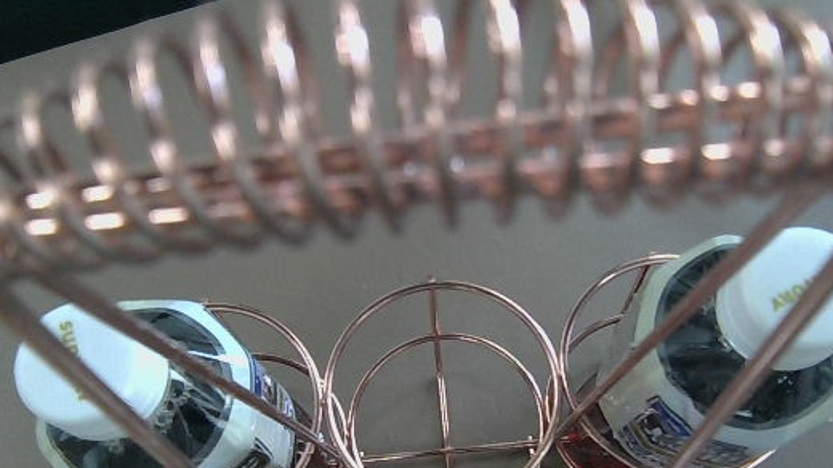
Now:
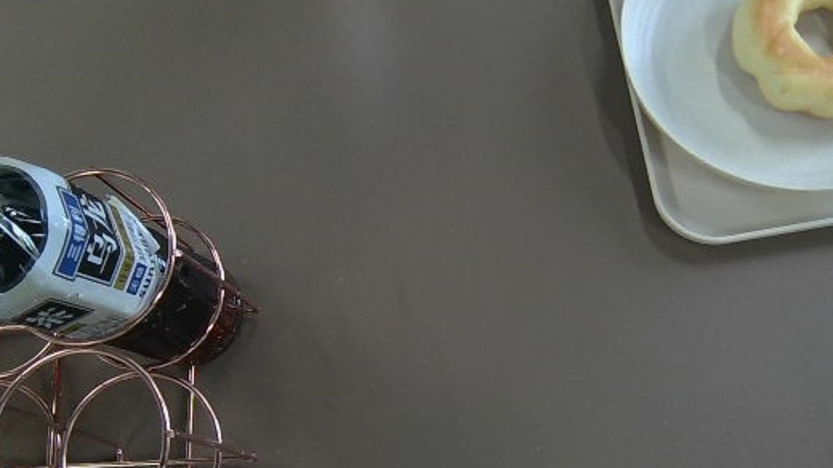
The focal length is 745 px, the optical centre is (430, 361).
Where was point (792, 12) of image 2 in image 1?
out of view
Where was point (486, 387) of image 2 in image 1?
out of view
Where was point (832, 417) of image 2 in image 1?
out of view
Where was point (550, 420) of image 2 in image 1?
out of view
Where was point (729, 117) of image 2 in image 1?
out of view
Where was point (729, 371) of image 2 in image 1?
out of view
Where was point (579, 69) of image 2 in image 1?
out of view
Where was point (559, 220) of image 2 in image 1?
out of view
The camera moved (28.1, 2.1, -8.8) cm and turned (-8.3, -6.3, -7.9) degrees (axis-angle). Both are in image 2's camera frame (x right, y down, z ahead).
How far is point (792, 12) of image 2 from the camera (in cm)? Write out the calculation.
Match in image 1: out of view, so can't triangulate
Depth ≈ 42.0 cm
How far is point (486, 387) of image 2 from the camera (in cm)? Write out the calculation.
Match in image 1: out of view, so can't triangulate
Depth ≈ 42.9 cm
